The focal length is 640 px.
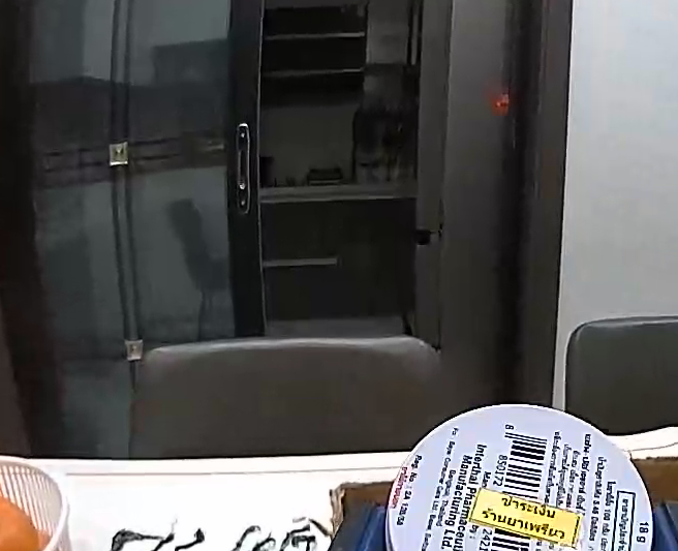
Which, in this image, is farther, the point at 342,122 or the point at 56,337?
the point at 342,122

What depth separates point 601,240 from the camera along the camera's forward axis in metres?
1.45

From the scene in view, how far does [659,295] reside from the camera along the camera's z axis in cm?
147.2

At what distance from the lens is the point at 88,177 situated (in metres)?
1.57

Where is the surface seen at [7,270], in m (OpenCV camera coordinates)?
(-0.949, -0.043, 1.627)

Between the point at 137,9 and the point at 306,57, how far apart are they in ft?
6.85

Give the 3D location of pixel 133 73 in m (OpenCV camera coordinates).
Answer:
(-0.542, -0.508, 1.507)

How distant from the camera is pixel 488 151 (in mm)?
1643

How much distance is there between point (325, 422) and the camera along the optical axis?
0.70m

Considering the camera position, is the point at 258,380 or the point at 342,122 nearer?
the point at 258,380

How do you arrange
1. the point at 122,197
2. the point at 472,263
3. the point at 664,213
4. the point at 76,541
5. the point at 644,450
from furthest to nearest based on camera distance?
1. the point at 472,263
2. the point at 122,197
3. the point at 664,213
4. the point at 644,450
5. the point at 76,541

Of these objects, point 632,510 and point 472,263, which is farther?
point 472,263

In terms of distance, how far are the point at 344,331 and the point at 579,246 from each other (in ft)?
6.68

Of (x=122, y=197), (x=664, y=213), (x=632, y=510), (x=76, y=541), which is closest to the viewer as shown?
(x=632, y=510)

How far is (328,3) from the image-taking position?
3.36m

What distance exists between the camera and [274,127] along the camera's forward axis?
370.4 cm

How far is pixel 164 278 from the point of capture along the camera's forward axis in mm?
1621

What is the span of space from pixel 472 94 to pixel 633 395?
110.0 cm

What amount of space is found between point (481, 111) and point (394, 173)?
204.3 cm

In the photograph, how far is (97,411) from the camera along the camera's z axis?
171.5 centimetres

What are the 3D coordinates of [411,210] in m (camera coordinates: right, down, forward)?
(0.386, -0.352, 3.422)

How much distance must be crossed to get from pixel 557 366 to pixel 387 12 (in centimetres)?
252.0

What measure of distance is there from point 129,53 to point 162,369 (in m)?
1.08
